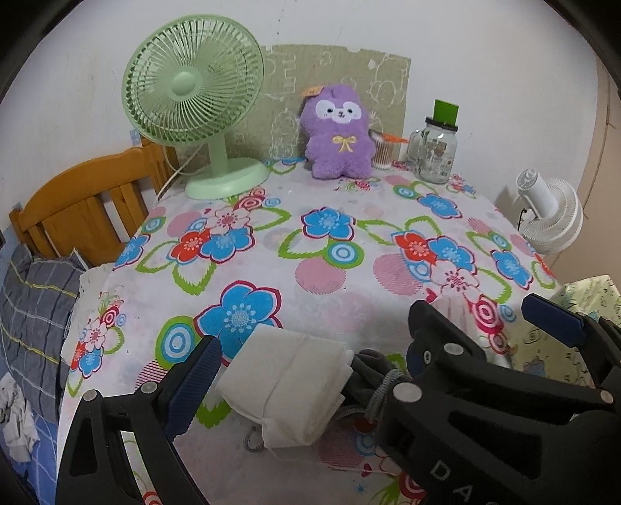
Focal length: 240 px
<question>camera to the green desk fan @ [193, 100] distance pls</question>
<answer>Looks like 22.6 cm.</answer>
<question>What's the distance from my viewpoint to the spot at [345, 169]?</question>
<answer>Its depth is about 41.6 cm.</answer>
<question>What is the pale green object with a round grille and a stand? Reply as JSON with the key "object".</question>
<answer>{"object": "electric fan"}</answer>
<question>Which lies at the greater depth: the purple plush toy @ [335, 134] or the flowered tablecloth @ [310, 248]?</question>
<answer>Farther: the purple plush toy</answer>
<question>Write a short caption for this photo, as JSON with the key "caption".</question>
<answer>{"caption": "A gripper reaches over a table with a floral cover, holding a fan, a soft toy, a glass jar and a folded cloth"}</answer>
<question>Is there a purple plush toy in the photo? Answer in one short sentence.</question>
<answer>Yes, there is a purple plush toy.</answer>
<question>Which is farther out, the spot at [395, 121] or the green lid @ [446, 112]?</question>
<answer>The spot at [395, 121] is deeper.</answer>
